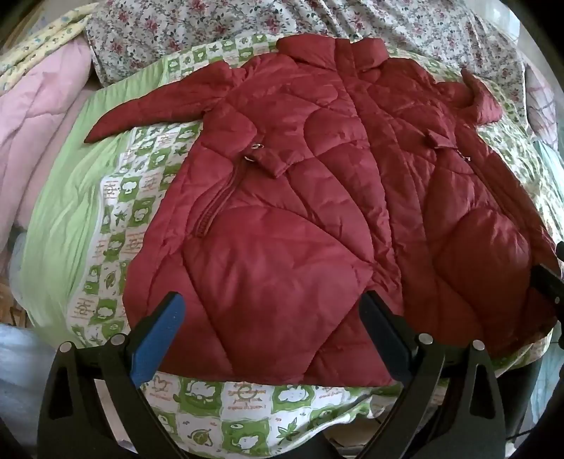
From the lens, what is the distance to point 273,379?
140 mm

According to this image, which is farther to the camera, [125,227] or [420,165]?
[125,227]

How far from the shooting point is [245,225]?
0.18 meters

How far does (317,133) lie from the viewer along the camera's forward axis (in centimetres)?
25.1

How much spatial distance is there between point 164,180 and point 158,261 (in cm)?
17.3

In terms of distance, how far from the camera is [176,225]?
0.18m

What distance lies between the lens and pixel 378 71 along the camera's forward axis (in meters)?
0.34

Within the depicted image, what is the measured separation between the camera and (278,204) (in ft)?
0.67

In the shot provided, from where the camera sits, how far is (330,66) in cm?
36.0

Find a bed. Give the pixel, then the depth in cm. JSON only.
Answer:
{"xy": [106, 198], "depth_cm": 27.8}

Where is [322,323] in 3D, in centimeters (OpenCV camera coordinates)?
(3.7, 6.9, 14.8)

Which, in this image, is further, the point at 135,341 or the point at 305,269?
the point at 305,269

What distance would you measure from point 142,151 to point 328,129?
312mm

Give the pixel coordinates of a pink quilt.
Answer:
(42, 99)

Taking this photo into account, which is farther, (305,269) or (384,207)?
(384,207)

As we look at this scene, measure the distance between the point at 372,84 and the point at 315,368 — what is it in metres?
0.47

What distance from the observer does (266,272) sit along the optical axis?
0.15m

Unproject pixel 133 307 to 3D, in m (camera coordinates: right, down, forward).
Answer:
(-0.105, 0.058, 0.134)

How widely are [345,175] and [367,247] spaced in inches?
3.22
